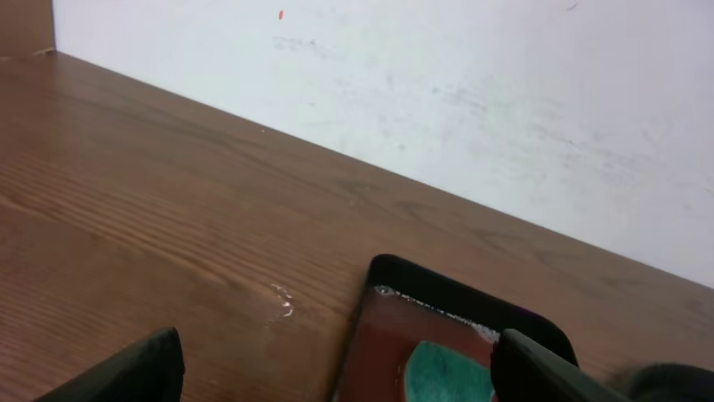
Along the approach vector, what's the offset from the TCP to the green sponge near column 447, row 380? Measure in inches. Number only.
4.6

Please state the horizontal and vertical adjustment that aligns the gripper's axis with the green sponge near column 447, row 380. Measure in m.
right 0.076 / down 0.148

